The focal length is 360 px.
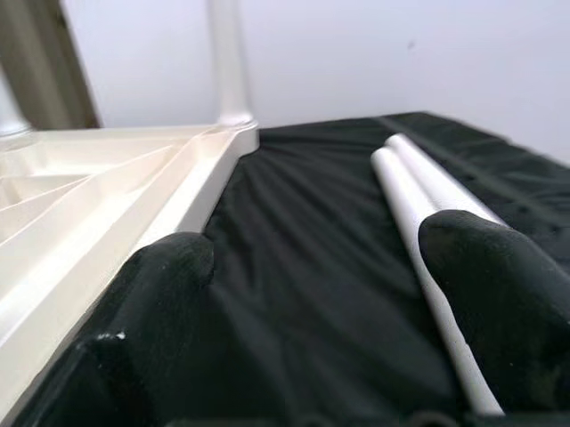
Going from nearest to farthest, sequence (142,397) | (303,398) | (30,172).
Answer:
(142,397), (303,398), (30,172)

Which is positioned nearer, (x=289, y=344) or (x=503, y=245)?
(x=503, y=245)

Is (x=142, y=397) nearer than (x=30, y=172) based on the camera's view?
Yes

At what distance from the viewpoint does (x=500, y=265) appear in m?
0.069

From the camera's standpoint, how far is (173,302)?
7.3 cm

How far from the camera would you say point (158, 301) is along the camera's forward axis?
0.224 ft

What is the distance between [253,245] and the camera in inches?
11.78

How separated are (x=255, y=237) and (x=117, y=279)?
0.241m

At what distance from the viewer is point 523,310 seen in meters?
0.063

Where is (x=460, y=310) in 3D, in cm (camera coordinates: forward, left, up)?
(8.2, -4.0, -2.3)

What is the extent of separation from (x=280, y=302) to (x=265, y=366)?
0.052 meters

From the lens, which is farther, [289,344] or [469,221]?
[289,344]

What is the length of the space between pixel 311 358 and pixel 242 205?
0.206 metres

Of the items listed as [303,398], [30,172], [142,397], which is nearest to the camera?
[142,397]

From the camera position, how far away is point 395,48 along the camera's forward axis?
0.556 metres

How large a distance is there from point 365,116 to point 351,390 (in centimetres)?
50.5

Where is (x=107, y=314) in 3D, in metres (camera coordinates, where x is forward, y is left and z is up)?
(0.061, 0.031, -0.018)

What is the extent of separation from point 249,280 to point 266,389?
9.2 centimetres

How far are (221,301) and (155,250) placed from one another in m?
0.164

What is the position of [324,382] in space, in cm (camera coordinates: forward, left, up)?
(17.7, -1.9, -8.5)

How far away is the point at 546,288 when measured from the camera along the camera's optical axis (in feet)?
0.201

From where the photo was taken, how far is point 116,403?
0.203 feet

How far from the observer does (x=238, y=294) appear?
0.793 feet
